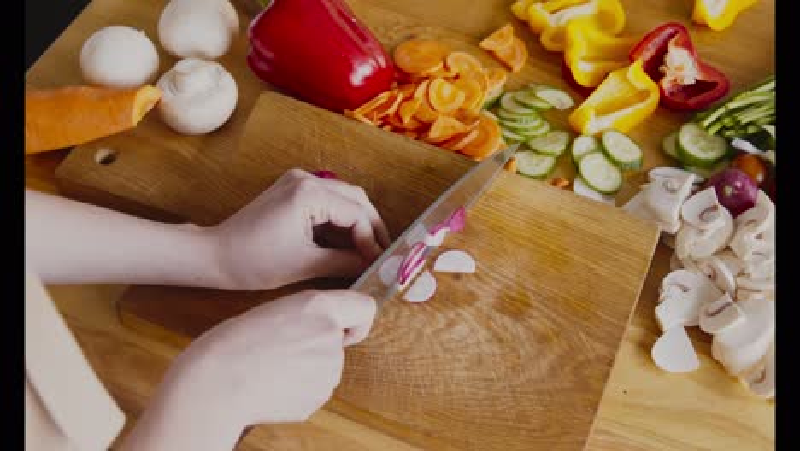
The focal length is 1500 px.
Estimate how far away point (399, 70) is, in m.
1.106
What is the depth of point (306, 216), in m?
0.950
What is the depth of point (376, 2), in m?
1.151
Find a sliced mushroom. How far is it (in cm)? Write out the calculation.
Pixel: (746, 337)
Opposite edges: (725, 368), (770, 301)
Size in the image = sqrt((770 - 725)^2 + (368 - 301)^2) = 81 px
Actual size: about 5.2 cm
Distance = focal length * actual size / size in the image = 1500 * 5.2 / 81 = 96.3 cm
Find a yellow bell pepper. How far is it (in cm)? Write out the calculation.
Pixel: (617, 101)
Opposite edges: (573, 128), (652, 81)
Size in the image = sqrt((652 - 573)^2 + (128 - 81)^2) = 92 px
Actual size: about 6.6 cm
Distance = focal length * actual size / size in the image = 1500 * 6.6 / 92 = 107.6 cm
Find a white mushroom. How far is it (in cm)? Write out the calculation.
Pixel: (197, 96)
Opposite edges: (159, 110), (235, 82)
Size in the image = sqrt((235 - 159)^2 + (110 - 82)^2) = 81 px
Actual size: about 5.5 cm
Distance = focal length * actual size / size in the image = 1500 * 5.5 / 81 = 101.9 cm
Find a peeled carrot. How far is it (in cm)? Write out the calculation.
Pixel: (82, 113)
Opposite edges: (26, 125), (159, 98)
Size in the image = sqrt((159 - 26)^2 + (125 - 98)^2) = 136 px
Actual size: about 9.3 cm
Distance = focal length * actual size / size in the image = 1500 * 9.3 / 136 = 102.6 cm
